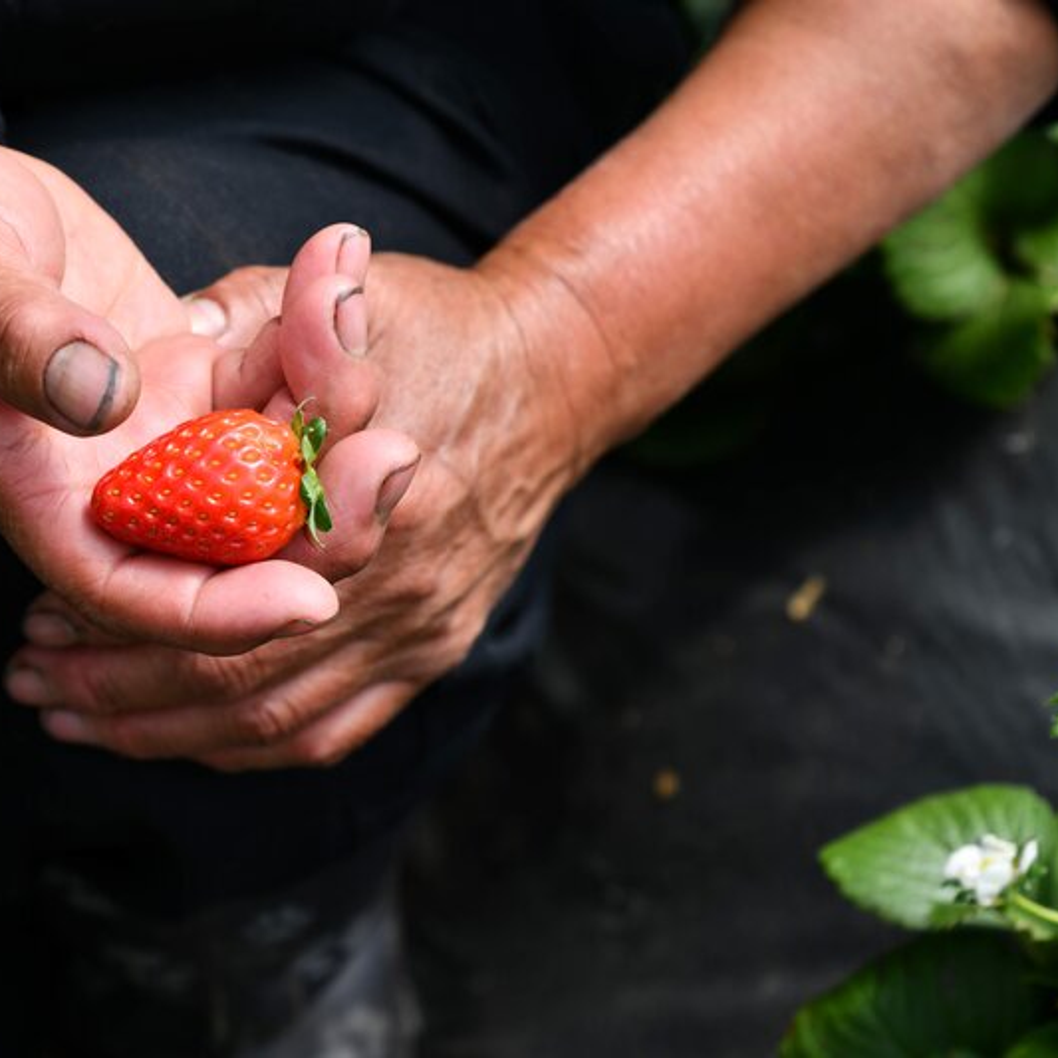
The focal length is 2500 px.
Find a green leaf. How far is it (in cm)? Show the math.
Pixel: (925, 848)
Edge pixels: (840, 888), (1047, 802)
Span in the image = √((1047 − 840)² + (888 − 802)²) = 224 px
Real span ≈ 6.1 cm
Distance = focal length × real span ÷ span in the image = 2500 × 6.1 ÷ 224 = 68.1 cm
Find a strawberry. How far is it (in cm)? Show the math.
Pixel: (219, 489)
Edge pixels: (94, 511), (316, 473)
Span in the image = √((316 − 94)² + (511 − 473)²) = 225 px
Real span ≈ 5.4 cm
Distance = focal length × real span ÷ span in the image = 2500 × 5.4 ÷ 225 = 60.0 cm
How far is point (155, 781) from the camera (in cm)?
71.8
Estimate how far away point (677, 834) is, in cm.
90.7
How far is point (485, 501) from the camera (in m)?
0.705
